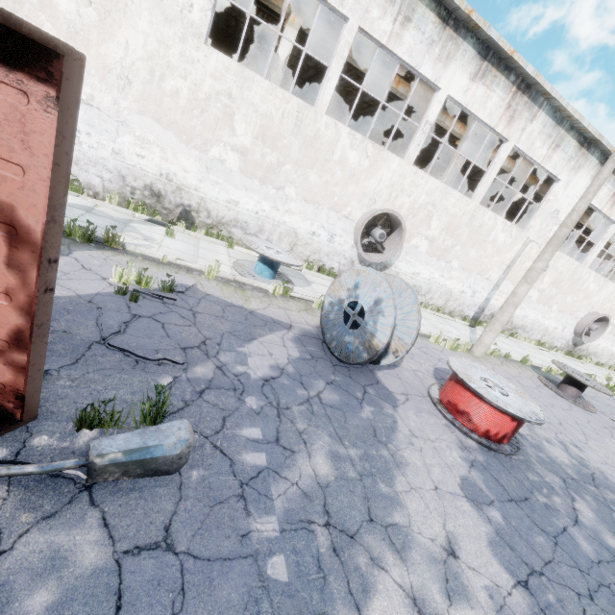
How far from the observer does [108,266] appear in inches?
243

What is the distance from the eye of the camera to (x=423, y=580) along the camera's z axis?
3.14 m

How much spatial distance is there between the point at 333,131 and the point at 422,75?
3.75 metres

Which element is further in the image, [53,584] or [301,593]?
[301,593]

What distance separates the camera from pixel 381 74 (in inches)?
516

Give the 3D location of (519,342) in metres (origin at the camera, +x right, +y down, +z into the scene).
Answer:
(12.67, 2.10, 18.39)

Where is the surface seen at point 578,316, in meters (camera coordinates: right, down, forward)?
(17.58, 0.59, 19.98)

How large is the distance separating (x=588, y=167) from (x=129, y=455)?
20.9 m

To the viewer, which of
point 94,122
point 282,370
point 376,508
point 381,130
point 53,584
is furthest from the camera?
point 381,130

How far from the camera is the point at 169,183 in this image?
405 inches

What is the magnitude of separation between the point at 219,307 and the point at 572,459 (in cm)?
876

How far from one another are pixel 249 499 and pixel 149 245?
720 cm

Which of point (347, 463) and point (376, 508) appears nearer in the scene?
point (376, 508)

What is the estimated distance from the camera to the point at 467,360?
7.52 meters

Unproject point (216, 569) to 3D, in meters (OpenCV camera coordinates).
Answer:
(-0.75, 2.15, 2.53)

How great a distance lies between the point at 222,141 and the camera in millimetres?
10156

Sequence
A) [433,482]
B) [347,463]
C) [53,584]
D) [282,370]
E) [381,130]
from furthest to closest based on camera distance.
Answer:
[381,130] > [282,370] > [433,482] > [347,463] > [53,584]

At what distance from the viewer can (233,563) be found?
2607mm

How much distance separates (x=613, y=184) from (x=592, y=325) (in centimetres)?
920

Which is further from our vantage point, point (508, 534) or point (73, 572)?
point (508, 534)

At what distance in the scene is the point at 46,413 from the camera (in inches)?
120

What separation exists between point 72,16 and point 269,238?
7.84m

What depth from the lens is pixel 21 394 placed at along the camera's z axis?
8.87ft
